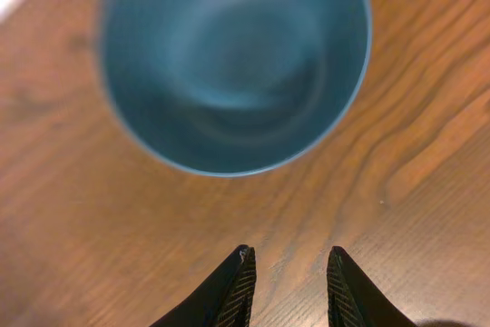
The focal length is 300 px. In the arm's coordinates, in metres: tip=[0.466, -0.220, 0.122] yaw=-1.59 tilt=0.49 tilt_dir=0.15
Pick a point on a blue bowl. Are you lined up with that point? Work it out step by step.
Blue bowl: pixel (232, 73)
Going straight down, the gripper lands at: (303, 216)
Gap right in the image: about -0.057 m
Gap up in the image: about 0.113 m
Image right, in the arm's axes = (cos(yaw), sin(yaw)) = (cos(-1.59), sin(-1.59)) = (-0.019, -1.000)
Image up, in the arm's axes = (-sin(yaw), cos(yaw)) = (1.000, -0.019)
Move = gap right * image right + gap up * image up = -0.057 * (-0.019, -1.000) + 0.113 * (1.000, -0.019) = (0.114, 0.055) m
New position = tip + move = (0.466, -0.220) + (0.114, 0.055) = (0.580, -0.165) m
Distance to move = sqrt(0.114^2 + 0.055^2) = 0.127 m
Lined up (within 0.02 m)? 0.127 >= 0.02, so no
